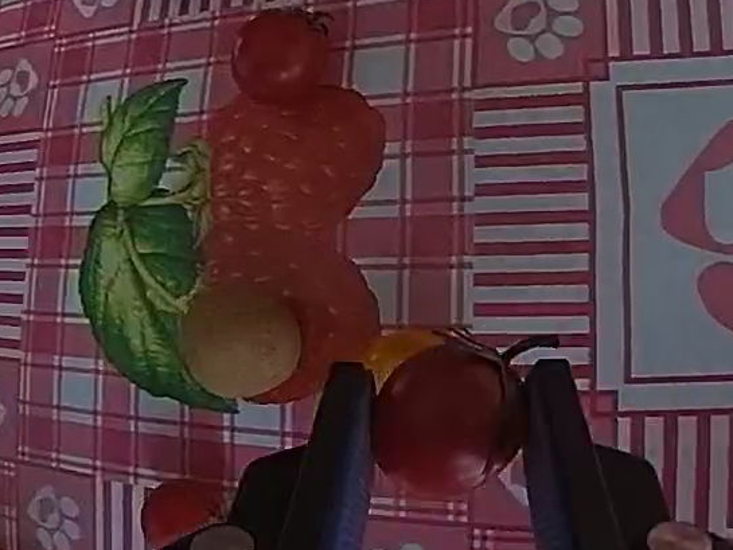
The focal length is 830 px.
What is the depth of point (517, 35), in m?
0.183
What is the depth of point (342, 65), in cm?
19.5
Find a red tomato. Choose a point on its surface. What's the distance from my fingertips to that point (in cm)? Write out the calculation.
Where the fingertips would meet: pixel (449, 409), depth ≈ 12.9 cm
Red tomato: pixel (280, 55), depth ≈ 18.2 cm
Ahead = object depth − fingertip depth = 18.2 − 12.9 = 5.3 cm
Right of the fingertips ≈ -3.8 cm
Down from the fingertips ≈ -6.5 cm
Total distance = √(ahead² + right² + down²) = √(5.3² + (-3.8)² + (-6.5)²) = 9.2 cm
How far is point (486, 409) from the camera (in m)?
0.111
